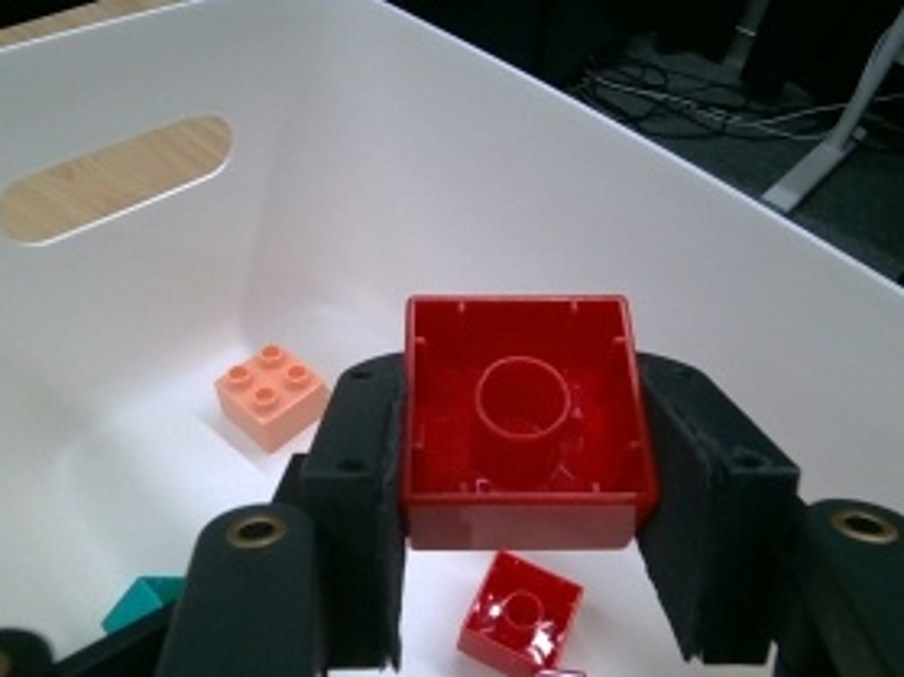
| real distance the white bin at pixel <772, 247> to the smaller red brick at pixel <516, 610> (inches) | 5.4 |
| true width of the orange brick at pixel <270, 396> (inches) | 1.5 |
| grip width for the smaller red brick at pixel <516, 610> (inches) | 1.3 |
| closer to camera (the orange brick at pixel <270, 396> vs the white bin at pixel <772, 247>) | white bin |
